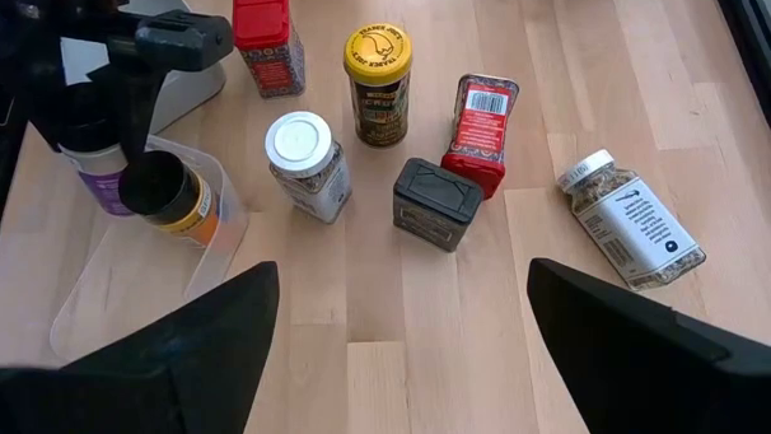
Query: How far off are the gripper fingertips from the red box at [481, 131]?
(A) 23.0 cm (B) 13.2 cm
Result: (A)
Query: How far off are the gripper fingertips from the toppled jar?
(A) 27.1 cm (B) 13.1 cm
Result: (A)
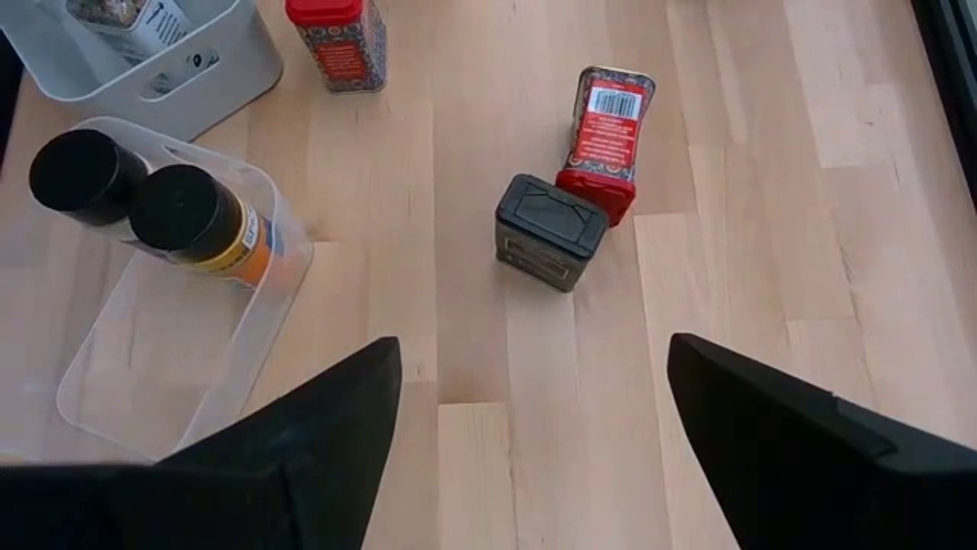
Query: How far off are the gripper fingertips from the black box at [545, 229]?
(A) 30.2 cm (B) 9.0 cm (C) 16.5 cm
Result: (C)
